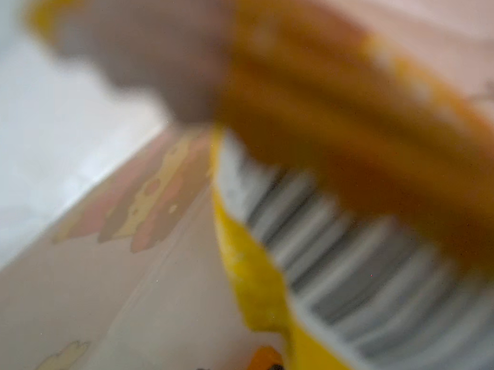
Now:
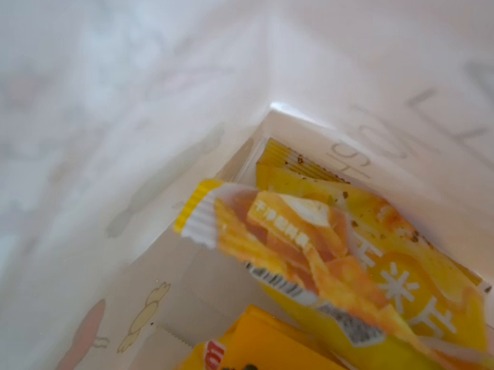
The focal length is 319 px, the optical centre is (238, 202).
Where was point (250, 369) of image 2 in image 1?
moved
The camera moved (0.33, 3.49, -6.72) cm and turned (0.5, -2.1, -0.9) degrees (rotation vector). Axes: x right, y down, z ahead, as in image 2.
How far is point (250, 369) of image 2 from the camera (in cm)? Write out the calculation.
Match in image 1: it moved, so can't triangulate
Depth ~ 8.8 cm
